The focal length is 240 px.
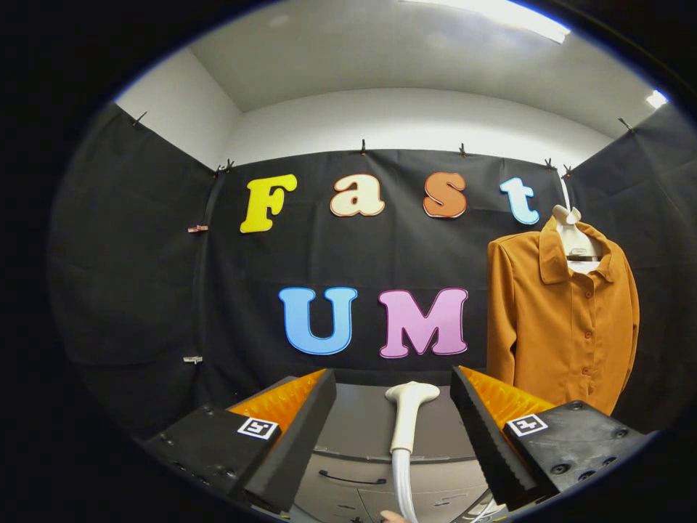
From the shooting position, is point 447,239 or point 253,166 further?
point 253,166

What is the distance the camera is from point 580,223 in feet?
1.164

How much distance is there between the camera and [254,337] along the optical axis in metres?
0.944

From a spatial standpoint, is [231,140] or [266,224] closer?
[266,224]

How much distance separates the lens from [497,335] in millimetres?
347

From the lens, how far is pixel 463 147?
1.020 m

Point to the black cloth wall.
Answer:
(141,277)

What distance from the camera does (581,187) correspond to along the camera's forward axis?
2.454ft

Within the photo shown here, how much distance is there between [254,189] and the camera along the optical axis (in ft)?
3.601

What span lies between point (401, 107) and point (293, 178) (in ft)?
2.824

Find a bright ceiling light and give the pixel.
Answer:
(504, 14)

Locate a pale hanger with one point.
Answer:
(576, 240)

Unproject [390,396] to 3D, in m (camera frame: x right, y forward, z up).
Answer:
(0.077, 0.426, -0.332)

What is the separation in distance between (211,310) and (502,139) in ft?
6.219

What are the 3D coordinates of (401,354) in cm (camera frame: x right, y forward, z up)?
(19.0, 83.2, -40.8)

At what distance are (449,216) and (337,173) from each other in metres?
0.562

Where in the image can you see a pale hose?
(404, 490)

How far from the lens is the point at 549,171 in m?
0.901

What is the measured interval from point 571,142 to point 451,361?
1.922 m

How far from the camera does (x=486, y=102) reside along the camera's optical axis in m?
1.107

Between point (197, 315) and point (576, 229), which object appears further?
point (197, 315)

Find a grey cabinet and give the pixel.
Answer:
(359,465)

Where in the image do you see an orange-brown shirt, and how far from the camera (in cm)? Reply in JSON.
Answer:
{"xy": [562, 319], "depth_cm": 30.2}
